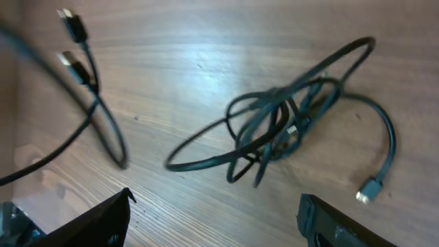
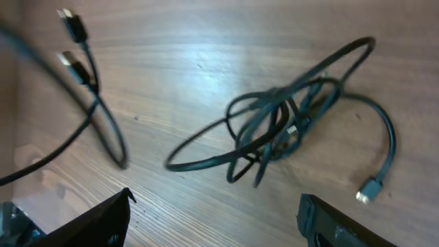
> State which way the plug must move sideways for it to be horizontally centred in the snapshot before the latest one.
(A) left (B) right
(A) left
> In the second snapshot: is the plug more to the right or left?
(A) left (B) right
(B) right
